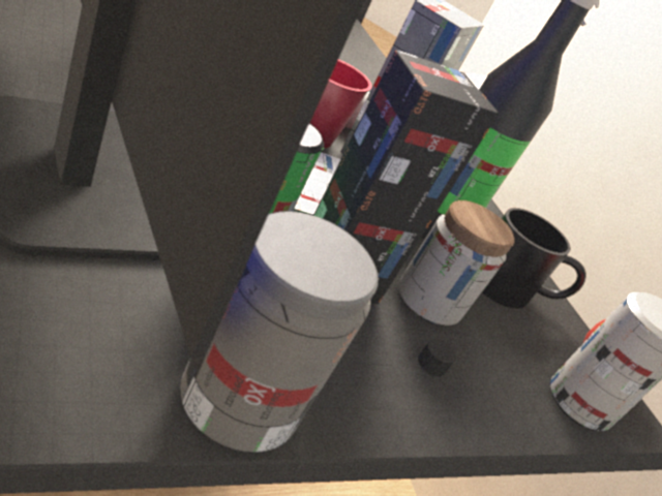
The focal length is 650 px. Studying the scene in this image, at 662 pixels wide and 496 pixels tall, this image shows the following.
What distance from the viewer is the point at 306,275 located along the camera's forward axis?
365 mm

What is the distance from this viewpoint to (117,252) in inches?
20.28

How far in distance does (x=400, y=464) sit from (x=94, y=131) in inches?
14.07

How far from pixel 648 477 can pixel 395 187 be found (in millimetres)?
731

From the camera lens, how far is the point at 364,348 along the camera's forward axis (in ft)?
1.847

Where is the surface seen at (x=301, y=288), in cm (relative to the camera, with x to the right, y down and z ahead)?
(-1.6, 2.2, 35.3)

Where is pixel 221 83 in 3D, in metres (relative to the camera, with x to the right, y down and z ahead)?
(-0.056, -0.085, 0.333)

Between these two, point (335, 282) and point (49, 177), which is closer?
point (335, 282)

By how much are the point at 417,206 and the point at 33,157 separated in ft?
1.098

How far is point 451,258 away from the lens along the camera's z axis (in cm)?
58.8

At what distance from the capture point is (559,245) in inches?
28.28

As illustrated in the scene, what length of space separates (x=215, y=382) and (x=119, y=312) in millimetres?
121

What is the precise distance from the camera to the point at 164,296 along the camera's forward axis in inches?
20.16

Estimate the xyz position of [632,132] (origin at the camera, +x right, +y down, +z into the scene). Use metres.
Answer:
(0.493, -0.189, 1.084)

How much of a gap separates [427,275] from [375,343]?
0.275 feet

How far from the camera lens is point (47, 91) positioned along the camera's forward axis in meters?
0.667

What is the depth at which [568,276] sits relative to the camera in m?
1.161

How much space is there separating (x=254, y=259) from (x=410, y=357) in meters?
0.261

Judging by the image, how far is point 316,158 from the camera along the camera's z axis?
52.2 cm
